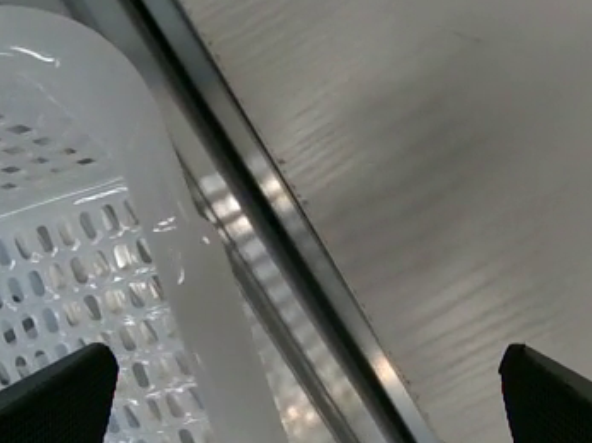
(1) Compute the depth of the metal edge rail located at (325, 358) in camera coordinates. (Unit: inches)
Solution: 10.5 inches.
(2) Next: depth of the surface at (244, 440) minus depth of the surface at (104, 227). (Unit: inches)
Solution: -3.8 inches.
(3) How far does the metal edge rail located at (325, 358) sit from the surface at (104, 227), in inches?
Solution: 4.1 inches.
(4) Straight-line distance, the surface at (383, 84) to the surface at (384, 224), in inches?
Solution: 2.1 inches.
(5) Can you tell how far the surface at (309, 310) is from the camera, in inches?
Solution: 10.5 inches.
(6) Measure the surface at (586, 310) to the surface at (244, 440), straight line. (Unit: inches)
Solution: 6.0 inches.
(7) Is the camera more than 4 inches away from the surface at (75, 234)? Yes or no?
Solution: Yes.
